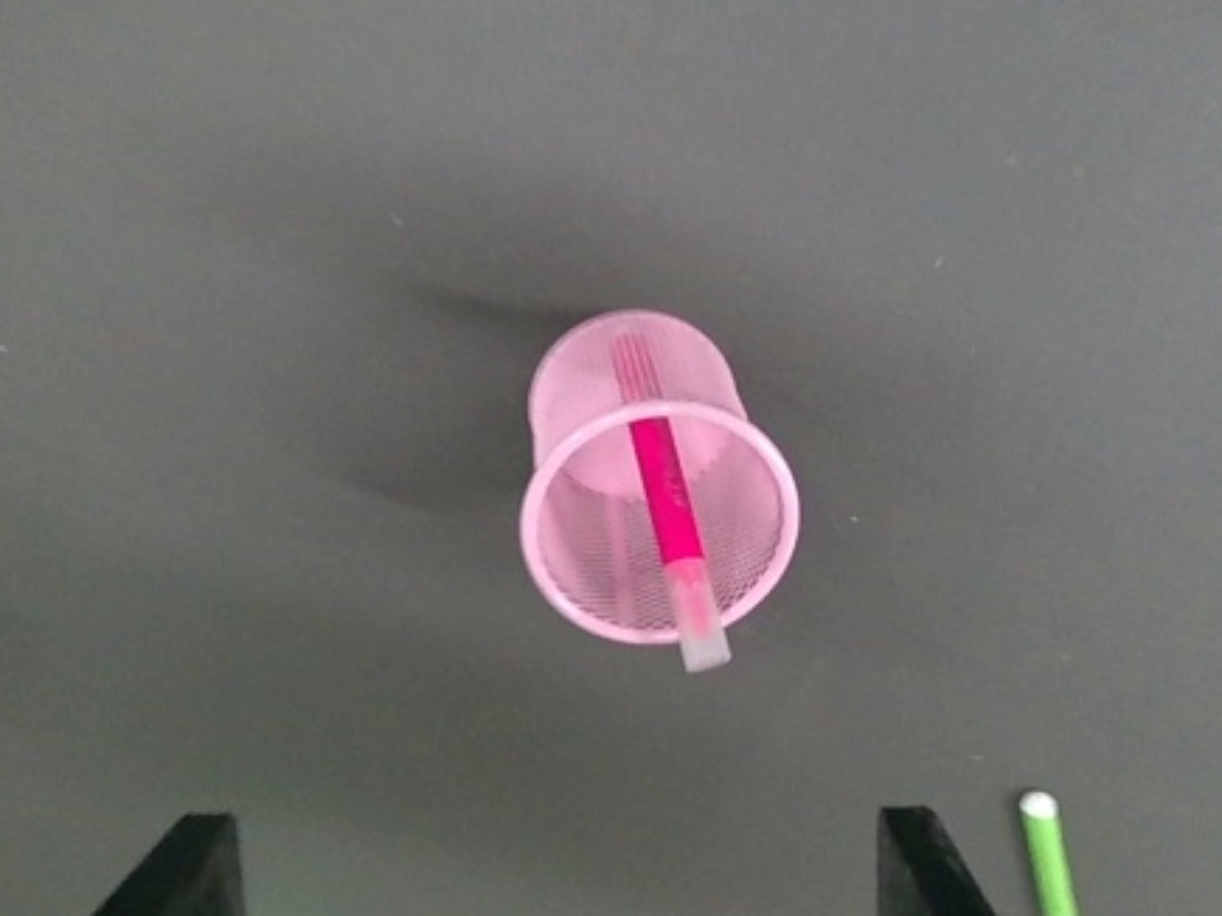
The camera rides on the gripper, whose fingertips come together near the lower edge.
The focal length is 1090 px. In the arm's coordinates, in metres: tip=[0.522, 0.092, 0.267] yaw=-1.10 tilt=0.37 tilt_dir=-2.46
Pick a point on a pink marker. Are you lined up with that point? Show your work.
Pink marker: at (653, 436)
Where the gripper would land: (541, 316)
Offset right in the picture ≈ 0.033 m
Offset up in the picture ≈ -0.014 m
Picture right, in the arm's axes = (cos(yaw), sin(yaw)) = (cos(-1.10), sin(-1.10)) = (0.454, -0.891)
Picture up, in the arm's axes = (-sin(yaw), cos(yaw)) = (0.891, 0.454)
Move = offset right × picture right + offset up × picture up = 0.033 × (0.454, -0.891) + (-0.014) × (0.891, 0.454) = (0.003, -0.036) m
Target = tip + move = (0.522, 0.092) + (0.003, -0.036) = (0.525, 0.056) m
Length of the move = √(0.003² + (-0.036)²) = 0.036 m
Lined up (within 0.02 m)? 0.036 ≥ 0.02, so no
